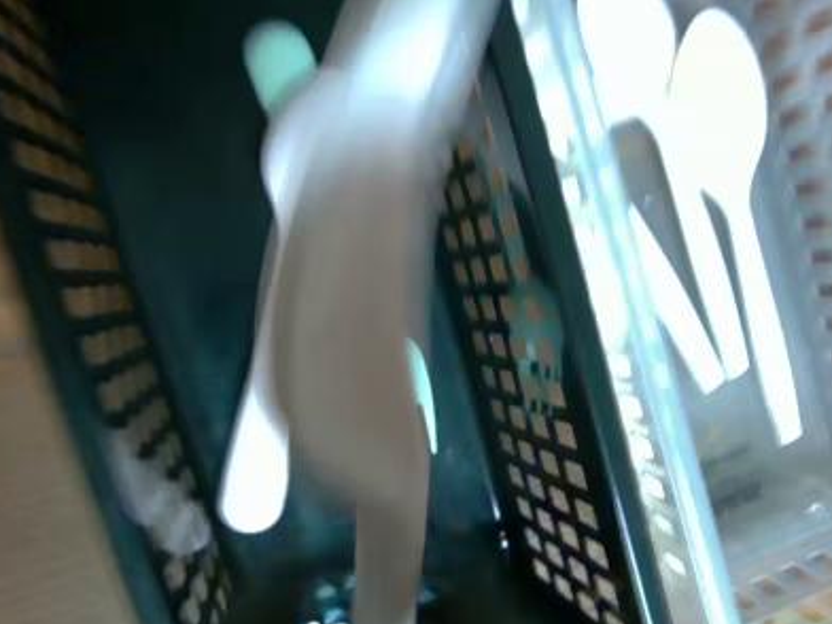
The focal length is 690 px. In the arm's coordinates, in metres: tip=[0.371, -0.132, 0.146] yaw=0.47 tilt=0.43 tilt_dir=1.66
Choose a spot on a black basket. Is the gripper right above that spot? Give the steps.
Black basket: at (113, 119)
Going straight down, the gripper lands at: (285, 417)
Gap right in the image: about -0.057 m
Gap up in the image: about 0.100 m
Image right, in the arm's axes = (cos(yaw), sin(yaw)) = (cos(0.47), sin(0.47)) = (0.892, 0.453)
Image up, in the arm's axes = (-sin(yaw), cos(yaw)) = (-0.453, 0.892)
Move = gap right * image right + gap up * image up = -0.057 * (0.892, 0.453) + 0.100 * (-0.453, 0.892) = (-0.096, 0.063) m
Goal = tip + move = (0.371, -0.132) + (-0.096, 0.063) = (0.275, -0.069) m
Distance to move = sqrt((-0.096)^2 + 0.063^2) = 0.115 m
Lined up (within 0.02 m)? 0.115 >= 0.02, so no
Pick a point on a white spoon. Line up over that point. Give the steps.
White spoon: at (718, 94)
Going straight down, the gripper lands at: (285, 417)
Gap right in the image: about 0.154 m
Gap up in the image: about 0.118 m
Image right, in the arm's axes = (cos(yaw), sin(yaw)) = (cos(0.47), sin(0.47)) = (0.892, 0.453)
Image up, in the arm's axes = (-sin(yaw), cos(yaw)) = (-0.453, 0.892)
Move = gap right * image right + gap up * image up = 0.154 * (0.892, 0.453) + 0.118 * (-0.453, 0.892) = (0.084, 0.175) m
Goal = tip + move = (0.371, -0.132) + (0.084, 0.175) = (0.455, 0.043) m
Distance to move = sqrt(0.084^2 + 0.175^2) = 0.194 m
Lined up already (within 0.02 m)? 0.194 >= 0.02, so no
